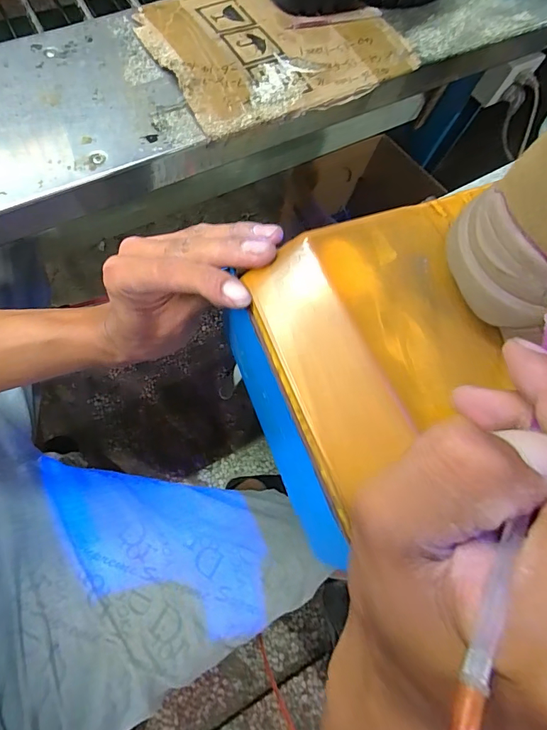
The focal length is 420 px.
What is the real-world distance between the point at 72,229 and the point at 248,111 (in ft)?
1.34

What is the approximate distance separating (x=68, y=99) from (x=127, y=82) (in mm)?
69

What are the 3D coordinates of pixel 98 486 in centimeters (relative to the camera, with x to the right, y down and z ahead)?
(-20.4, 13.0, 46.7)

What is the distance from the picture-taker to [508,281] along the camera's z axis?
0.574ft

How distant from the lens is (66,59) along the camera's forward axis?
392 mm

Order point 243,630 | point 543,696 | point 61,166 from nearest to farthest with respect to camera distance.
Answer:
point 543,696
point 61,166
point 243,630

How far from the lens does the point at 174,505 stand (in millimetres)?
491

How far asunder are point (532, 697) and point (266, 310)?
0.491ft

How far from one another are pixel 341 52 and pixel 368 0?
0.322ft

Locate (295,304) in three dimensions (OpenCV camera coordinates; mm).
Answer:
(7, -32, 203)

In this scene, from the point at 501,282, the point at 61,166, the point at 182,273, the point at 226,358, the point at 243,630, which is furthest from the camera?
the point at 226,358

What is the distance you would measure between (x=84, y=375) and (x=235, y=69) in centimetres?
79.4

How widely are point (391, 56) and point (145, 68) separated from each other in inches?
11.46

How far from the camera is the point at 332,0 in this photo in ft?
1.52

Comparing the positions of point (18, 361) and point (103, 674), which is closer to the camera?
point (18, 361)

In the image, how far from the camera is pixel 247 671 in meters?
0.90

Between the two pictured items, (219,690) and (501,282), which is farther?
(219,690)

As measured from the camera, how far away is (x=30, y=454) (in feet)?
1.44

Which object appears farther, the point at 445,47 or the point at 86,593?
the point at 445,47

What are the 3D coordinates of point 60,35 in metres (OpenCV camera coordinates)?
(-0.251, -0.389, 0.394)

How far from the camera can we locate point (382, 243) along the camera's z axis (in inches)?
8.34

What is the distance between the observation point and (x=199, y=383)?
1045mm

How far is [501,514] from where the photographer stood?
0.12m
